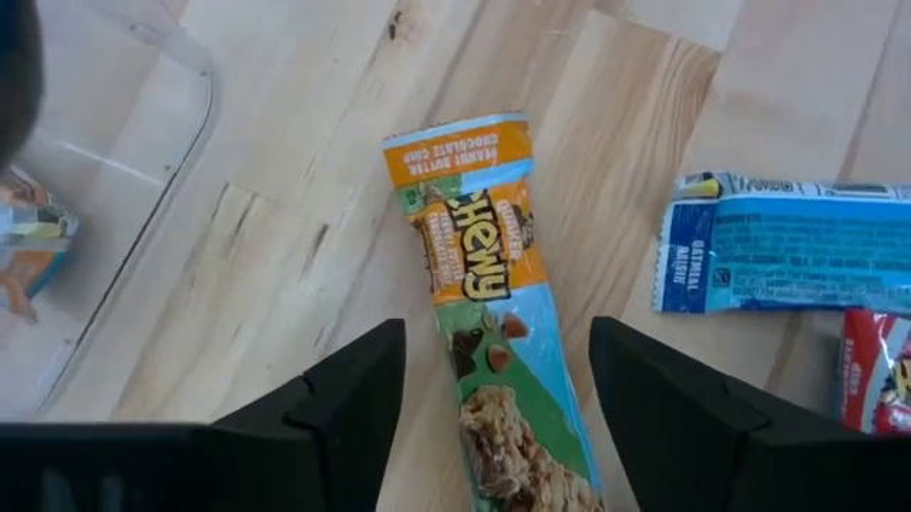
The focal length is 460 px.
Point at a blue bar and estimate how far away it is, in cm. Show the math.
Position in the image: (783, 263)
Opposite edges: (781, 309), (783, 181)
Span in pixels = √((783 - 781)² + (309 - 181)²) = 128 px
Actual span ≈ 3.5 cm
Distance from the camera = focal length · actual span / span in pixels = 460 · 3.5 / 128 = 12.6 cm
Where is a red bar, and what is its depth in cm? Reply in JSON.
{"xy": [876, 371], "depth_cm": 11.2}
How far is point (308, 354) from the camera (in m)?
0.140
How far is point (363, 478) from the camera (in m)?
0.076
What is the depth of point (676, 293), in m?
0.132
